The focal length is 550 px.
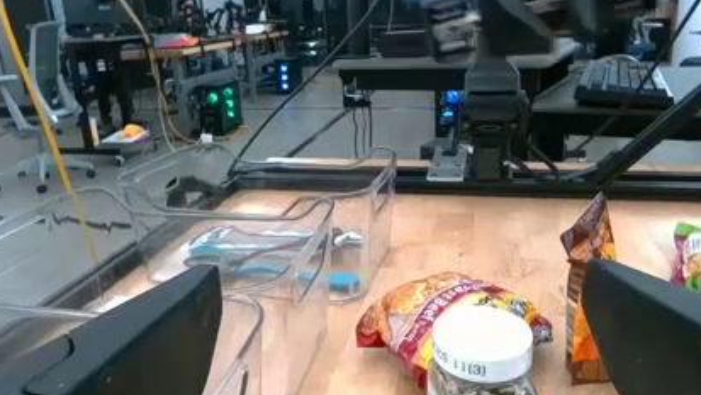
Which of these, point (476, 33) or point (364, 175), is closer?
point (476, 33)

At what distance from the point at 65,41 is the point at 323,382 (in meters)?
3.892

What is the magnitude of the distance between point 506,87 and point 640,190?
0.722ft

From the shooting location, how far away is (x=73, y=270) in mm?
507

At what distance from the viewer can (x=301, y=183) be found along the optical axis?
80.9 cm

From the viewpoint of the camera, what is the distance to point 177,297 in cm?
8.9

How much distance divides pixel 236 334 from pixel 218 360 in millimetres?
17

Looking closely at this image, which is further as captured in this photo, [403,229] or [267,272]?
[403,229]

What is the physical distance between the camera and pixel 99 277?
530 mm

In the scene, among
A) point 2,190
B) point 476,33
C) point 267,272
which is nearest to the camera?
point 476,33

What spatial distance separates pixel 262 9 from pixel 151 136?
5.215 feet

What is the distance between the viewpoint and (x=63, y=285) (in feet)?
1.625

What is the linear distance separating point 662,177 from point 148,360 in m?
0.804

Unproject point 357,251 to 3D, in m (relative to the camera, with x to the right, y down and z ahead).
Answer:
(0.006, 0.049, 0.505)

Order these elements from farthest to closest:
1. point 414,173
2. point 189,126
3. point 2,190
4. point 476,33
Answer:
point 189,126 > point 2,190 > point 414,173 > point 476,33

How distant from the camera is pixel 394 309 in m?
0.421

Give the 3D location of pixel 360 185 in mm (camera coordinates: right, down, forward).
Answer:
(14, -17, 793)

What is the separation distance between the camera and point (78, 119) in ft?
12.735

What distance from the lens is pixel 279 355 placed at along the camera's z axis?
0.367 metres

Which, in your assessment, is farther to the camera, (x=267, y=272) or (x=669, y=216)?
(x=669, y=216)

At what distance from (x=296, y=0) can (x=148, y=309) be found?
16.873ft

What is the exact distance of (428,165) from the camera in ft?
2.856

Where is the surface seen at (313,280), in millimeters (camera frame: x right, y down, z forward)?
(-27, 59, 392)
